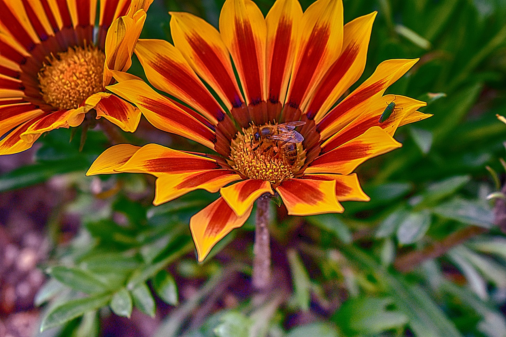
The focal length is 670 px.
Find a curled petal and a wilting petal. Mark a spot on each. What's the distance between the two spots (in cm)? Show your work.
Curled petal: at (354, 153), depth ≈ 16.0 cm
Wilting petal: at (164, 112), depth ≈ 17.2 cm
Offset across the image ≈ 4.8 cm
Depth offset = 17.2 - 16.0 = 1.2 cm
Distance = √(offset across the image² + depth offset²) = √(4.8² + 1.2²) = 4.9 cm
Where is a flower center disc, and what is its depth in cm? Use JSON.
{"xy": [265, 156], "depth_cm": 18.8}
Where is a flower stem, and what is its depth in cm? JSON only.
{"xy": [261, 246], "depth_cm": 18.7}
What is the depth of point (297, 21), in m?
0.178
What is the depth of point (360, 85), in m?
0.173
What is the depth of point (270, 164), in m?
0.187
